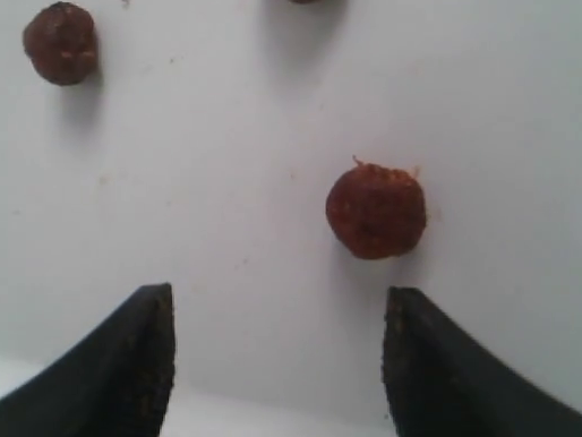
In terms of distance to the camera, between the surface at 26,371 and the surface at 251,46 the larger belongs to the surface at 26,371.
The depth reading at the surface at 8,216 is twenty-one centimetres.
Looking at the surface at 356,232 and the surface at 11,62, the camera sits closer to the surface at 356,232.
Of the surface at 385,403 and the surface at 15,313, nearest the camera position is the surface at 385,403.
